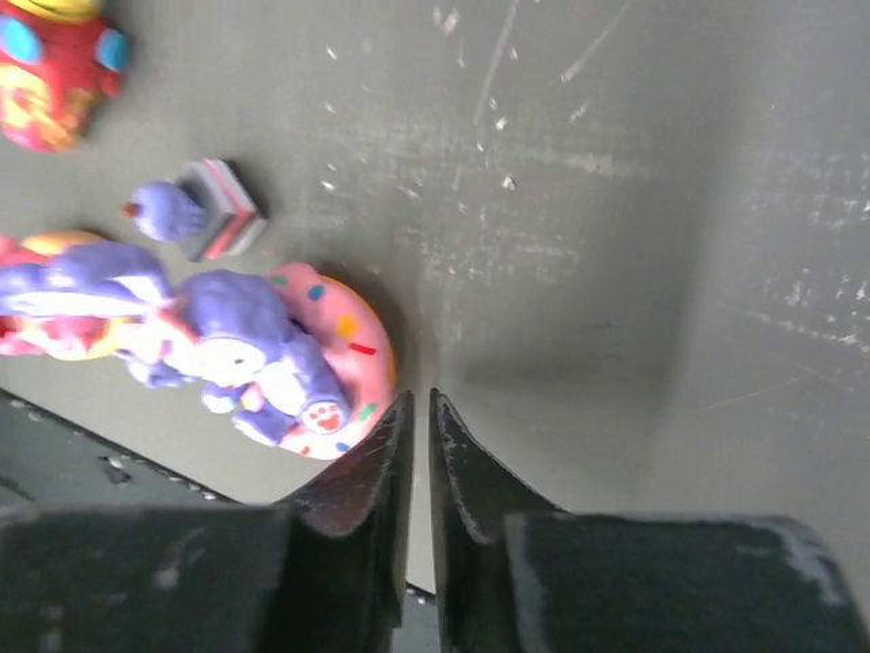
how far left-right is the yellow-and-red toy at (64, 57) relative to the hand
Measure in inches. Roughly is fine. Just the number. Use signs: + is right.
-4
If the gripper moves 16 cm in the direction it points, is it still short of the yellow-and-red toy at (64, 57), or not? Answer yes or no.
no
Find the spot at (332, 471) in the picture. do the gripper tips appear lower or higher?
higher
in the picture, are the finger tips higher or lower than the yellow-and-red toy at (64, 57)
lower
